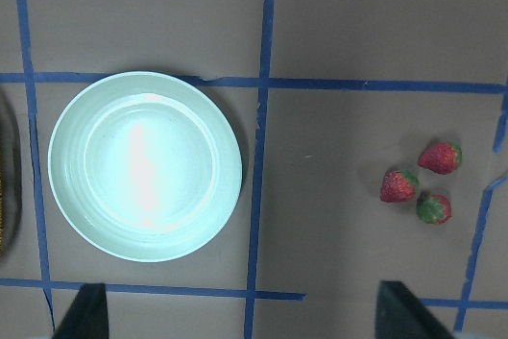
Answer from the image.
- Does the plate fit in 45 cm of space side to side? Yes or no?
- Yes.
- What is the distance between the camera and the plate? Tell me briefly.
- It's about 46.9 cm away.
